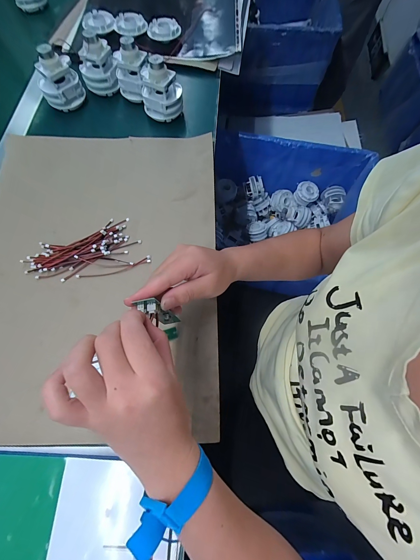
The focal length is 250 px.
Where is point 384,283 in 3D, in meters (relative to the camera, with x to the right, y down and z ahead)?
(0.149, 0.003, 0.213)

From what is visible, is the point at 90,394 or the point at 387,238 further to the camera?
the point at 387,238

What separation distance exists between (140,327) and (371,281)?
0.201m

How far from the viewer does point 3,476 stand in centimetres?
26.4

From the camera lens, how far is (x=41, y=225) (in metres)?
0.379

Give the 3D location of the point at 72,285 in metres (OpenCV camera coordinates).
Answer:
(-0.194, 0.007, 0.352)

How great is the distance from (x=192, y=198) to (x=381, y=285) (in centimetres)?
29.5

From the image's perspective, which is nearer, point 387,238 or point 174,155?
point 387,238

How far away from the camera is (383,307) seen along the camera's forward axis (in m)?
0.210

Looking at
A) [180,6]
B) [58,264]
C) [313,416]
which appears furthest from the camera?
[180,6]

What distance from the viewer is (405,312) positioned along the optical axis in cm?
19.7

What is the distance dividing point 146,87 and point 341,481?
1.883 ft

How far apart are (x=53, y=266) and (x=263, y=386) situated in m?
0.382

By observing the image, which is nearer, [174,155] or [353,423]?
[353,423]

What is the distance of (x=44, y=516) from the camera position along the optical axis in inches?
9.88

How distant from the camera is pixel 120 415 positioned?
163mm

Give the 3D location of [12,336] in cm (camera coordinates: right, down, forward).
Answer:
(-26.0, 7.4, 32.8)

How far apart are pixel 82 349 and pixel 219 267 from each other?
0.148m

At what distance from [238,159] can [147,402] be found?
73.7 centimetres

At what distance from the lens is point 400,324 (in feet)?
0.647

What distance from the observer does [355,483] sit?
19.9cm

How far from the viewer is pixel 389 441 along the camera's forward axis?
0.185 m

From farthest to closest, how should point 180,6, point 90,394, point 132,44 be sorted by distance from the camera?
point 180,6 > point 132,44 > point 90,394
